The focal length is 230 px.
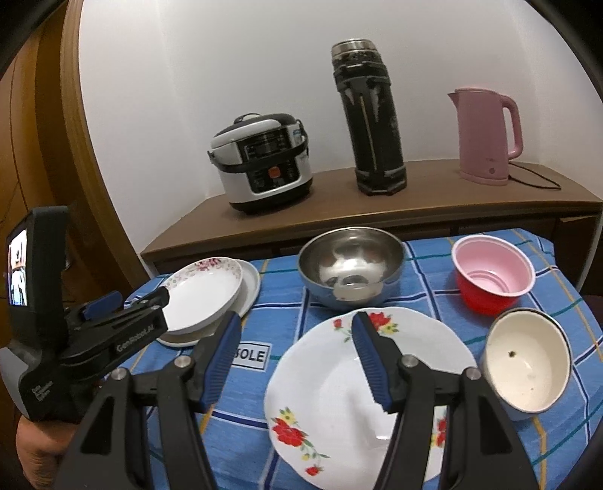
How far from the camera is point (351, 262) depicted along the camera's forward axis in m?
0.294

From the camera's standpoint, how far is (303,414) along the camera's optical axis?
158 mm

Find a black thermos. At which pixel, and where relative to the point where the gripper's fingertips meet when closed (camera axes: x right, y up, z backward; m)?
(371,121), offset (0.135, 0.276, -0.208)

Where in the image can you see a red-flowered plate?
(362, 381)

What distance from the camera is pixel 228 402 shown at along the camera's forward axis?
19.0 cm

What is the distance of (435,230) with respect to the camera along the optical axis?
0.353 m

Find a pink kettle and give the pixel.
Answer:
(486, 136)

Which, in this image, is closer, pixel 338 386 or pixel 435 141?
pixel 338 386

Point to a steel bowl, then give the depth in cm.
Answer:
(351,271), 29.1 cm

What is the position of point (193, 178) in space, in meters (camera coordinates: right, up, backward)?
(-0.365, 0.286, -0.740)

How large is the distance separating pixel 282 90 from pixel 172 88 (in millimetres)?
417

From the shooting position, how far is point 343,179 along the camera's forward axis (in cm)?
58.1

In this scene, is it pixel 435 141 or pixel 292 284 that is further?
pixel 435 141

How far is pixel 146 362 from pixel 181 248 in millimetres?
277

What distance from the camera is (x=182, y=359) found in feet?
0.244

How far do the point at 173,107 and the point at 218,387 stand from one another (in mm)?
879

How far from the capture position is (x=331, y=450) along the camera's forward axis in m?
0.128

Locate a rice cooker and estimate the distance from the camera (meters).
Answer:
(264, 162), 0.416 meters

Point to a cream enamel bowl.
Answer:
(526, 362)

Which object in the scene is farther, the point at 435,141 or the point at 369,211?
the point at 435,141

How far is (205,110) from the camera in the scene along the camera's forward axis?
2.101 ft

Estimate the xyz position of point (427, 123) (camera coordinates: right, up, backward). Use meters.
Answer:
(0.425, 0.430, -0.556)
